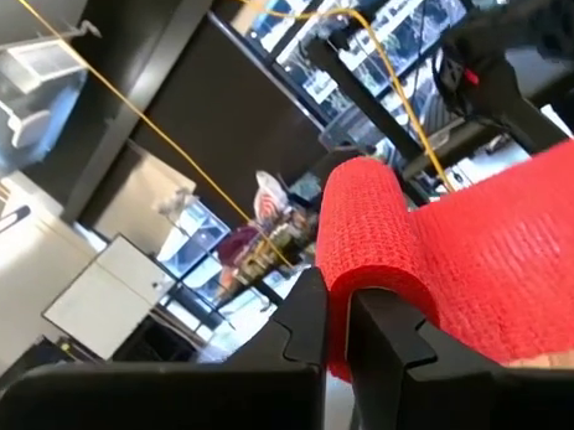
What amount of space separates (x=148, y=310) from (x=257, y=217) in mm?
1649

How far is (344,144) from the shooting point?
224.4 cm

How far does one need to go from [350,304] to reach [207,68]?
3.576m

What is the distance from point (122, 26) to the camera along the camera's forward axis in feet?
11.015

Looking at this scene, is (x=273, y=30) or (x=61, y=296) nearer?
(x=273, y=30)

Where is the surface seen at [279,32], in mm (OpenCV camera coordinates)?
(-58, -1436, 3169)

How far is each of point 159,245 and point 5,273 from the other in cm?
148.6

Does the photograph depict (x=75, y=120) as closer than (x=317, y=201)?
No

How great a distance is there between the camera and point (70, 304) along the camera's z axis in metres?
4.031

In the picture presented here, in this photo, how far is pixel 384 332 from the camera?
0.069 meters

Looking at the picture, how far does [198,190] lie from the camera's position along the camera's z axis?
391.9 centimetres

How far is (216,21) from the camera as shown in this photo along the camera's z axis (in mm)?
3187

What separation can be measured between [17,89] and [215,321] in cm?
300.7

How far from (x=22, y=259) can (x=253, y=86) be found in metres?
2.981

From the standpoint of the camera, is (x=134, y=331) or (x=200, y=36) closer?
(x=200, y=36)

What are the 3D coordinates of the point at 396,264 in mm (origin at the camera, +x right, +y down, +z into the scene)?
(25, 11, 90)

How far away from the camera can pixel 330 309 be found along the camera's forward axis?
7.9cm

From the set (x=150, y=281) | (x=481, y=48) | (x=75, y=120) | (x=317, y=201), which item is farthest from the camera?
(x=150, y=281)

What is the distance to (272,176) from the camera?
138.87 inches

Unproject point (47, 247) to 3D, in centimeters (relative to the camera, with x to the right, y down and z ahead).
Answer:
(-256.1, 34.6, 430.2)

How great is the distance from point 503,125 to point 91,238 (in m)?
4.733

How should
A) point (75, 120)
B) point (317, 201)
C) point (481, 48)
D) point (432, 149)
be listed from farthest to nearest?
point (75, 120), point (317, 201), point (432, 149), point (481, 48)

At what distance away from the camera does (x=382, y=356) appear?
68mm
